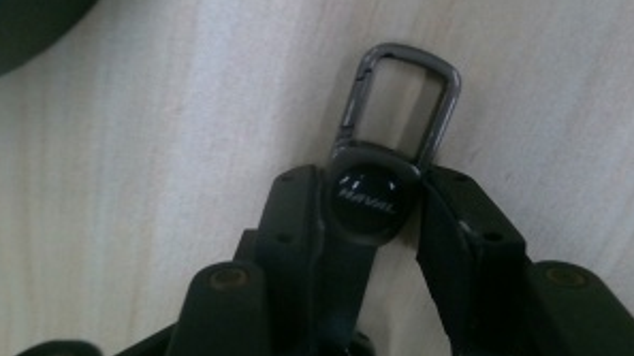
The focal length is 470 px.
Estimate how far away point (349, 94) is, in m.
0.10
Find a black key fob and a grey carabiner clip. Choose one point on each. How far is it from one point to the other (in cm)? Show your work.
Black key fob: at (366, 207), depth ≈ 8.7 cm
Grey carabiner clip: at (402, 101), depth ≈ 10.1 cm
Gap in the image plane ≈ 2.4 cm
Depth gap = 10.1 - 8.7 = 1.4 cm
Straight-line distance = √(gap in the image plane² + depth gap²) = √(2.4² + 1.4²) = 2.8 cm
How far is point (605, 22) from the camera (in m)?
0.10
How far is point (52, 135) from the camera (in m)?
0.10
